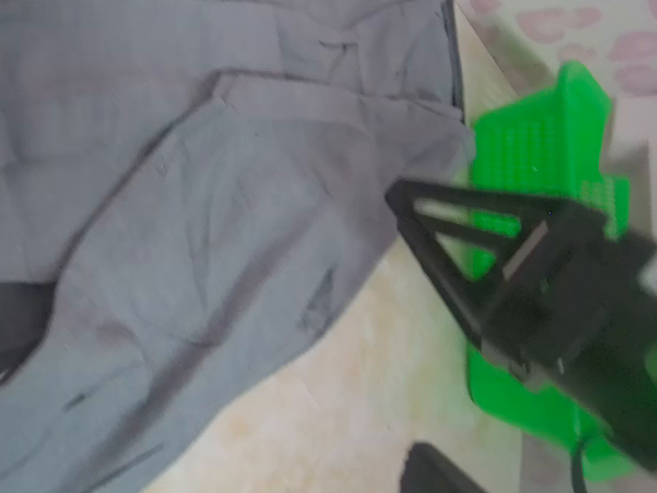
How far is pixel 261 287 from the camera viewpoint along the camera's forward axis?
33.0cm

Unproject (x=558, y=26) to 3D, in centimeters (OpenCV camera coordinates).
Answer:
(26.5, -25.7, 71.6)

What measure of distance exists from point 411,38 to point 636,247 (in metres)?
0.344

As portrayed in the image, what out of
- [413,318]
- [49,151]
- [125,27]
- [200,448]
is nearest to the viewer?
[49,151]

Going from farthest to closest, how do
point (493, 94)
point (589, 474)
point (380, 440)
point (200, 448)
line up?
point (493, 94)
point (589, 474)
point (380, 440)
point (200, 448)

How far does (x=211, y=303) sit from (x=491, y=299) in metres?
0.140

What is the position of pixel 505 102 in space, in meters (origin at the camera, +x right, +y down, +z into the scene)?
(0.215, -0.181, 0.750)

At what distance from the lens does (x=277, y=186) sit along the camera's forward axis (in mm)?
352

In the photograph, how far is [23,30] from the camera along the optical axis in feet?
0.608

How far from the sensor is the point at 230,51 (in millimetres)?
320

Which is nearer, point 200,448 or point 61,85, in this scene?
point 61,85

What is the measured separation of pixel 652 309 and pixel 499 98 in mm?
513

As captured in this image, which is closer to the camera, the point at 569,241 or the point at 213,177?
the point at 569,241

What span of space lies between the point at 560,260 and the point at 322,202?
172 millimetres

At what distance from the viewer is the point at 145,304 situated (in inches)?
9.96

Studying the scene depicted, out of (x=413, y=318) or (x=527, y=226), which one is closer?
(x=527, y=226)

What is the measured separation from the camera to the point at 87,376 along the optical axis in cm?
22.2

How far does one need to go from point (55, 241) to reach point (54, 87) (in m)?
0.069

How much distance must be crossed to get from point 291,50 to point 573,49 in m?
0.507

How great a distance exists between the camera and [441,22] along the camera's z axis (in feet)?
1.896

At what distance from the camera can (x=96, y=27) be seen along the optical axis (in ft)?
0.718

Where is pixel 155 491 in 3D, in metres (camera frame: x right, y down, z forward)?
(-0.093, 0.124, 0.267)

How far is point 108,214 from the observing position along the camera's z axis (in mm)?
232
